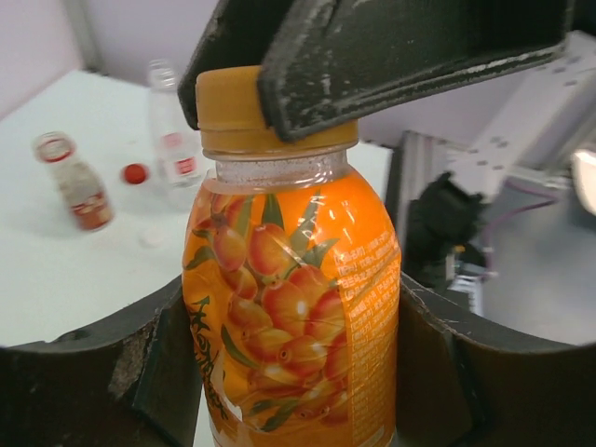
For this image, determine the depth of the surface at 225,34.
10.6cm

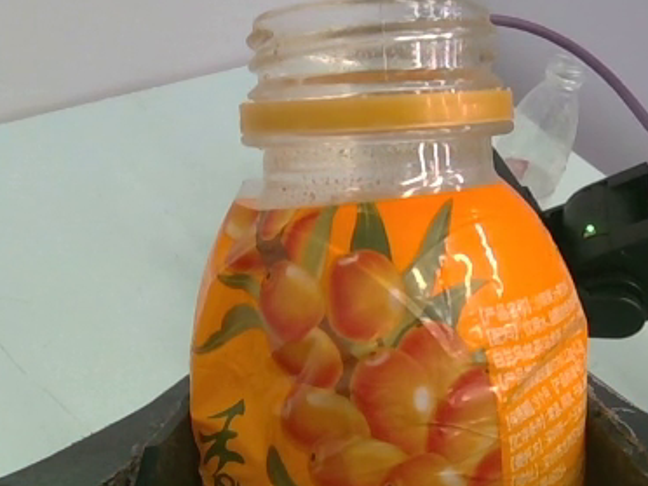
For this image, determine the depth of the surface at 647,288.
35.0cm

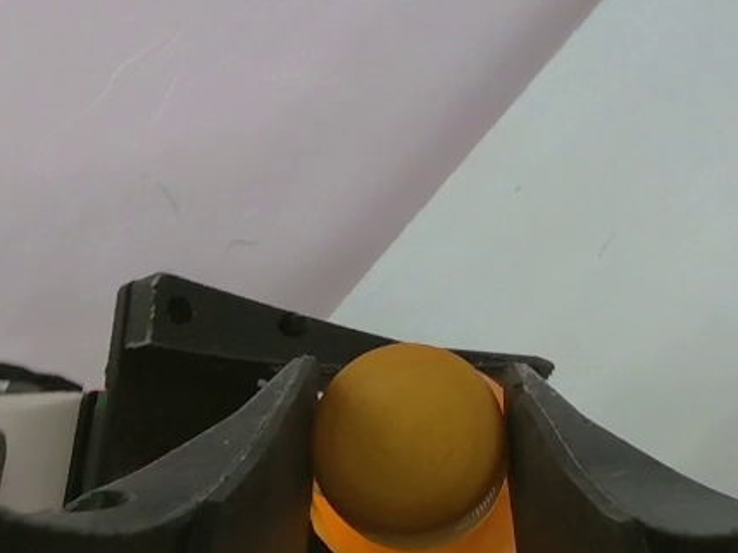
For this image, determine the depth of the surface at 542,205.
68.8cm

